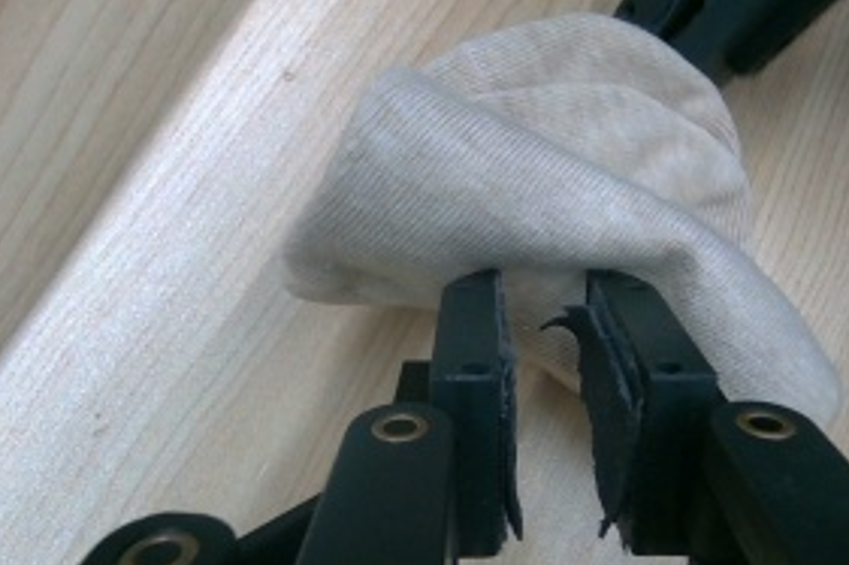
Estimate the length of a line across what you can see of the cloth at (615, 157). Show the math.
True size ≈ 6.0 cm
Opposite edges: (547, 370), (654, 40)
Size in the image = √((654 − 547)² + (370 − 40)²) = 347 px
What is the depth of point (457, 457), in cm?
7.7
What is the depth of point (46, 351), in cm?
12.4
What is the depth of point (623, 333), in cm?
8.3
